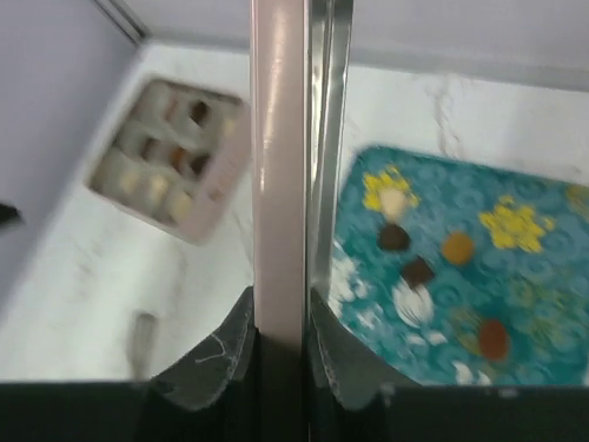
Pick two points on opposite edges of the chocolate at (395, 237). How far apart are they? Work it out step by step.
Real size ≈ 3.0 cm
Edge pixels: (378, 237), (409, 237)
Size in the image = 409 - 378 = 31 px
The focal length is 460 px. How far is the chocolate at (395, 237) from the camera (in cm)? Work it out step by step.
Depth = focal length * real size / size in the image = 460 * 3.0 / 31 = 44.5 cm
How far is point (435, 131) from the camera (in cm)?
50.8
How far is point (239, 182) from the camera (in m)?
0.580
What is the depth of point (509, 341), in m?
0.410
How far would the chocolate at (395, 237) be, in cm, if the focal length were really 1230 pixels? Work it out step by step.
Depth = focal length * real size / size in the image = 1230 * 3.0 / 31 = 119.0 cm
